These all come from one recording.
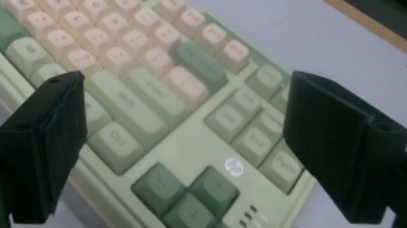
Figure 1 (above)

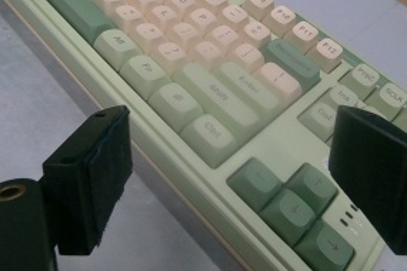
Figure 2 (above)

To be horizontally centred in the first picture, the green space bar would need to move right.
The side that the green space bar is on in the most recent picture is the left.
